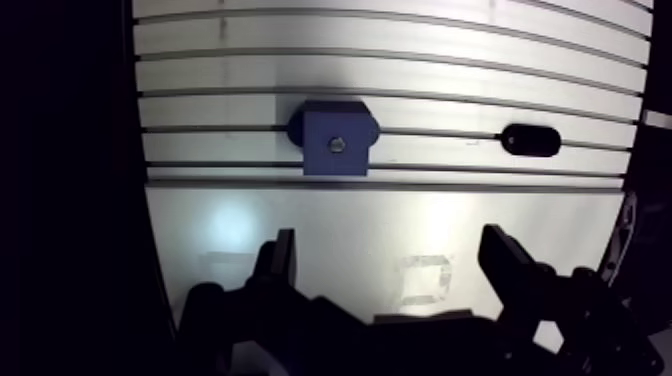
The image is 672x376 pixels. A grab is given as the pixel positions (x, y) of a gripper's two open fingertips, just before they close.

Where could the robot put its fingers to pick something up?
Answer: [[298, 136], [373, 137]]

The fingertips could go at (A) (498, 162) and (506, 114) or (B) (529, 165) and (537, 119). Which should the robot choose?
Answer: B

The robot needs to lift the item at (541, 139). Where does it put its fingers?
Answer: [[534, 121], [534, 163]]

